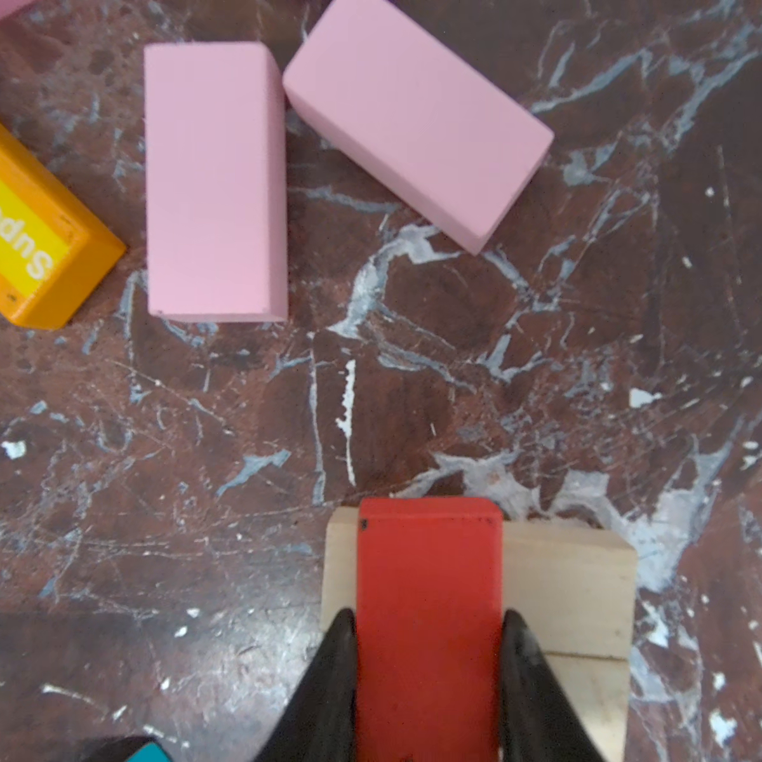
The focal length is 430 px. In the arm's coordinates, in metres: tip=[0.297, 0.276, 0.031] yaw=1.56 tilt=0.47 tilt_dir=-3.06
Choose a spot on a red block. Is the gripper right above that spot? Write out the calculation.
Red block: pixel (427, 561)
Spot straight below the gripper: (418, 629)
Gap right in the picture ≈ 0.002 m
Gap up in the picture ≈ 0.017 m
Picture right, in the arm's axes = (cos(yaw), sin(yaw)) = (cos(1.56), sin(1.56)) = (0.011, 1.000)
Picture up, in the arm's axes = (-sin(yaw), cos(yaw)) = (-1.000, 0.011)
Move = gap right * picture right + gap up * picture up = 0.002 * (0.011, 1.000) + 0.017 * (-1.000, 0.011) = (-0.017, 0.002) m
Target = tip + move = (0.297, 0.276) + (-0.017, 0.002) = (0.280, 0.278) m
Distance to move = sqrt((-0.017)^2 + 0.002^2) = 0.017 m
Lined up (within 0.02 m)? 0.017 < 0.02, so yes
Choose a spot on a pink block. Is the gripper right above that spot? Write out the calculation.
Pink block: pixel (216, 181)
Spot straight below the gripper: (418, 629)
Gap right in the picture ≈ -0.048 m
Gap up in the picture ≈ 0.094 m
Picture right, in the arm's axes = (cos(yaw), sin(yaw)) = (cos(1.56), sin(1.56)) = (0.011, 1.000)
Picture up, in the arm's axes = (-sin(yaw), cos(yaw)) = (-1.000, 0.011)
Move = gap right * picture right + gap up * picture up = -0.048 * (0.011, 1.000) + 0.094 * (-1.000, 0.011) = (-0.095, -0.047) m
Target = tip + move = (0.297, 0.276) + (-0.095, -0.047) = (0.202, 0.229) m
Distance to move = sqrt((-0.095)^2 + (-0.047)^2) = 0.106 m
Lined up (within 0.02 m)? 0.106 >= 0.02, so no
